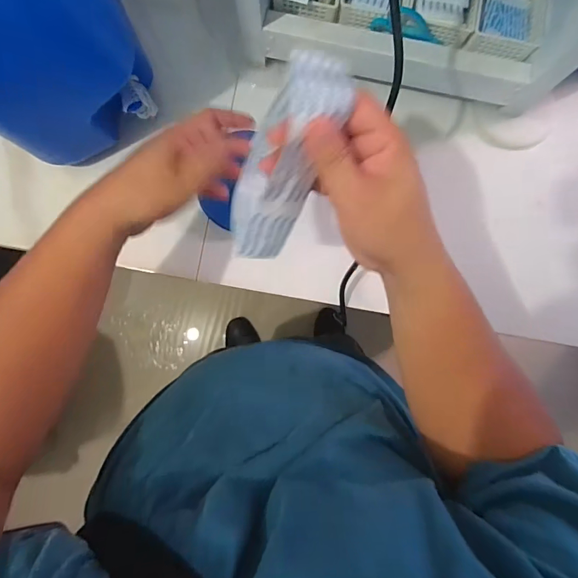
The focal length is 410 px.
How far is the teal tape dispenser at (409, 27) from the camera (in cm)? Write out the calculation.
Edge pixels: (369, 25), (440, 41)
Physical size ≈ 8.0 cm
Apparent size = √((440 - 369)² + (41 - 25)²) = 73 px
Depth = focal length · physical size / apparent size = 410 · 8.0 / 73 = 44.9 cm
